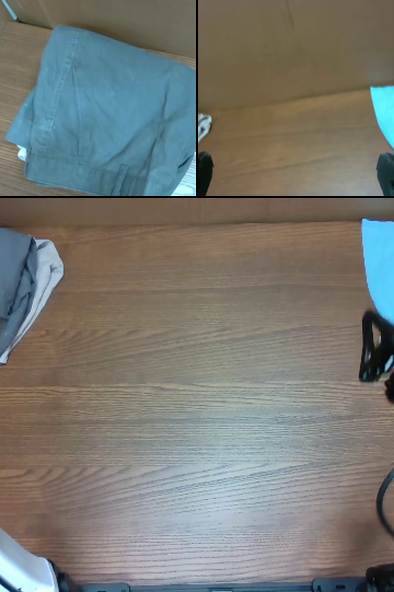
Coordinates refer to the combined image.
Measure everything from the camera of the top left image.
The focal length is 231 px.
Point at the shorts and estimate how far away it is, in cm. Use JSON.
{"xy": [112, 120], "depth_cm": 34.6}
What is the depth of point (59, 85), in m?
0.36
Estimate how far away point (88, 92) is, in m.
0.35
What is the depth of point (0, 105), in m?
0.47
